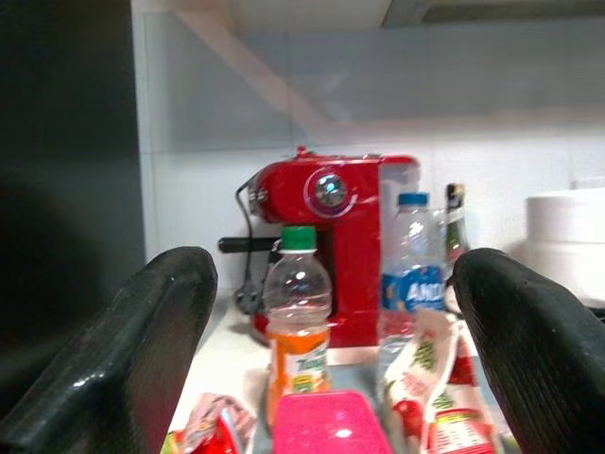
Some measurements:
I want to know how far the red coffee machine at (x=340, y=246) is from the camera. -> The depth is 22.0 in.
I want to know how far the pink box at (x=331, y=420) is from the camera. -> The depth is 9.6 in.
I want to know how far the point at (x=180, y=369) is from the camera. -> The depth is 3.1 in.
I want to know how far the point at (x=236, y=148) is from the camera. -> The depth is 31.1 in.
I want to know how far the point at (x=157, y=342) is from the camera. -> The depth is 2.6 in.
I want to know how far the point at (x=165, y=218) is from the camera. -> The depth is 30.4 in.
